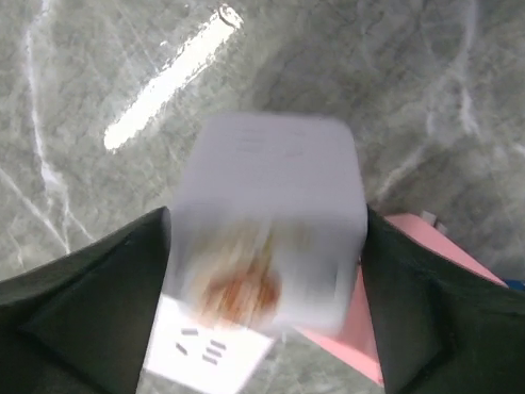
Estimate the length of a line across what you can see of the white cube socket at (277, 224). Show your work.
Real size ≈ 5.9 cm
Endpoints: (171, 217), (365, 230)
Apparent size = √((365 − 171)² + (230 − 217)²) = 194 px
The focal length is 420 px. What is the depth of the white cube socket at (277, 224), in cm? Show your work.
Distance from the camera = focal length × real size ÷ apparent size = 420 × 5.9 ÷ 194 = 12.8 cm
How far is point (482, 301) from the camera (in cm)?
7.1
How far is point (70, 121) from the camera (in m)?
0.21
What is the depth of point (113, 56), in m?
0.19
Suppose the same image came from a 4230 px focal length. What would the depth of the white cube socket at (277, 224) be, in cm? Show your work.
Distance from the camera = focal length × real size ÷ apparent size = 4230 × 5.9 ÷ 194 = 128.6 cm
